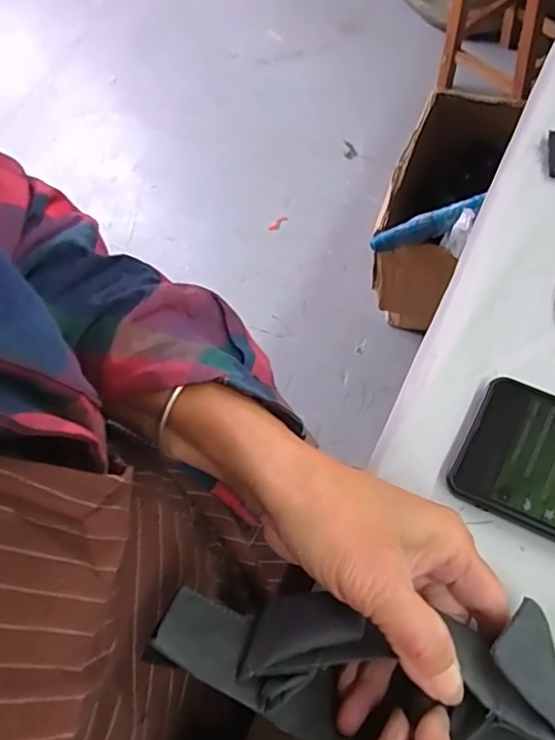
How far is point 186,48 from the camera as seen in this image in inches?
71.63

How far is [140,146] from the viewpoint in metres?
1.665

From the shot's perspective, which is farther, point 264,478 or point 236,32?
point 236,32

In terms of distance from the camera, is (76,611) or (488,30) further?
(488,30)

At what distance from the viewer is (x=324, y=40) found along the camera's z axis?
5.672 ft

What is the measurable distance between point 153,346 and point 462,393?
16.9 centimetres

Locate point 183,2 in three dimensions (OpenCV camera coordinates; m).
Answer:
(-0.250, -1.113, 1.927)

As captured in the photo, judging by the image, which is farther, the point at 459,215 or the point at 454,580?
the point at 459,215

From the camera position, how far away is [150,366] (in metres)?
0.267

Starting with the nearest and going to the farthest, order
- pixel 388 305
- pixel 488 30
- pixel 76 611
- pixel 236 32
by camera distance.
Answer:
pixel 76 611, pixel 388 305, pixel 488 30, pixel 236 32

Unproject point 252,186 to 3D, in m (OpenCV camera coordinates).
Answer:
(-0.038, -0.452, 1.514)

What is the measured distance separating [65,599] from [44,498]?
0.139 ft

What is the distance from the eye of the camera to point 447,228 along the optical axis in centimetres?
94.2

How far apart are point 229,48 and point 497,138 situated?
941 mm

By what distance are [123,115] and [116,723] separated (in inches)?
68.26

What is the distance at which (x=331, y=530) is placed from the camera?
214mm

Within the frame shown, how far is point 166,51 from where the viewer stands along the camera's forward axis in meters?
1.847

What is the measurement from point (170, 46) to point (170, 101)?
0.794ft

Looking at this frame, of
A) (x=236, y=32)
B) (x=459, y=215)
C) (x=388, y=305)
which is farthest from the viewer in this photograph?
(x=236, y=32)

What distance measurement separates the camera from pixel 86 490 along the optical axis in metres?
0.203

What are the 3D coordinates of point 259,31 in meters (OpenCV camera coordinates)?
(-0.020, -0.975, 1.785)

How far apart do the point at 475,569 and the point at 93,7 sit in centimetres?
223.6

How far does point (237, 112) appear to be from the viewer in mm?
1662
